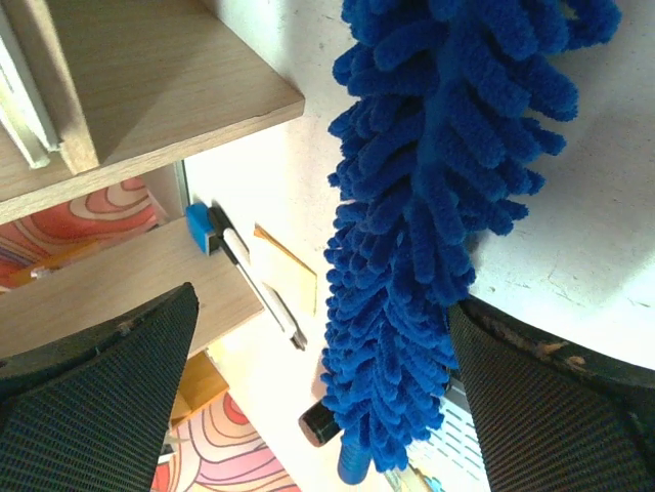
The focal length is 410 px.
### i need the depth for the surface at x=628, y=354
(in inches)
5.9in

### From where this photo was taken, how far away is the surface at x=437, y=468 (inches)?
10.6in

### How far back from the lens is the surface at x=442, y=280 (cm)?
13.5cm

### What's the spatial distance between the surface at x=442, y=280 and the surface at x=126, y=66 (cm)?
19.3cm

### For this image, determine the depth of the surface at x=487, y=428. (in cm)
11.5cm

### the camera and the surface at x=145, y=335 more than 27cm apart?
no

